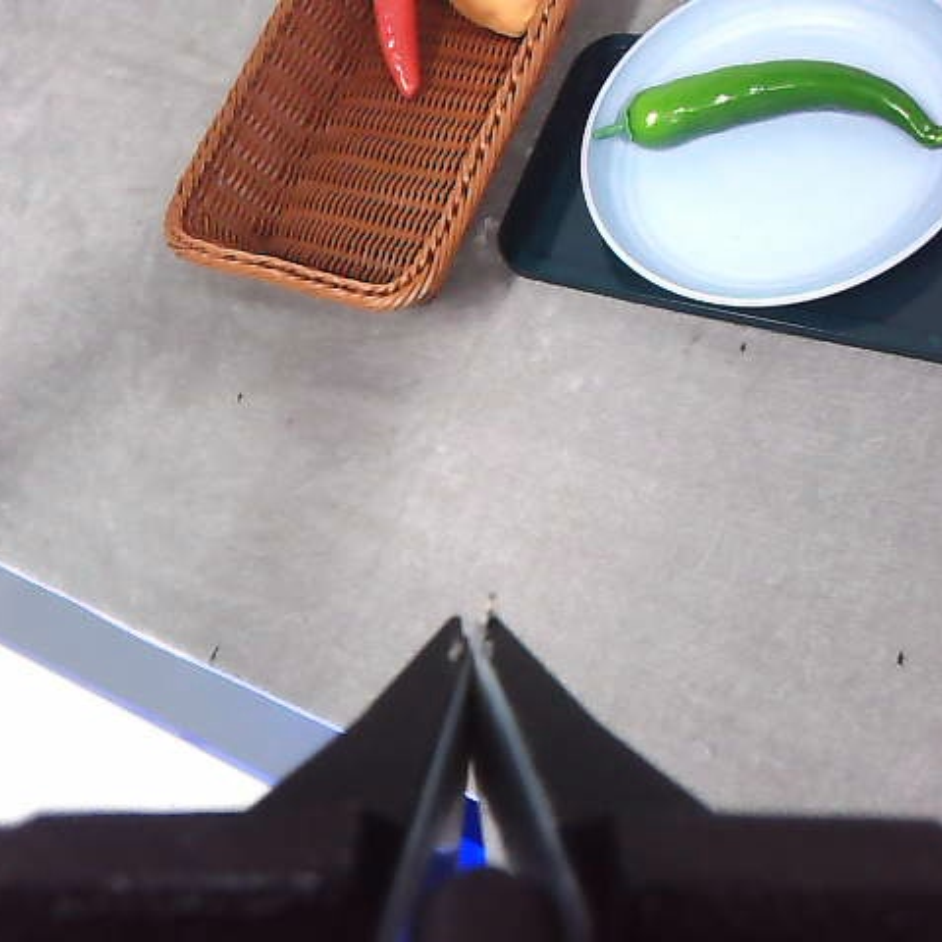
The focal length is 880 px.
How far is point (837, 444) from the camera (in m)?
0.419
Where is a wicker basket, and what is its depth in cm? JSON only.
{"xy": [332, 187], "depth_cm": 56.7}
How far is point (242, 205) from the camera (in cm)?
56.0
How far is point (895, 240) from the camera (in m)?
0.428
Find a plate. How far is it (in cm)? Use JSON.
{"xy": [782, 210], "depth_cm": 46.2}
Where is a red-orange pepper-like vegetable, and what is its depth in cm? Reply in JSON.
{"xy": [399, 48], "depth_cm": 55.0}
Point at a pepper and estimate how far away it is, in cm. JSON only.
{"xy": [707, 103], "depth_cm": 46.7}
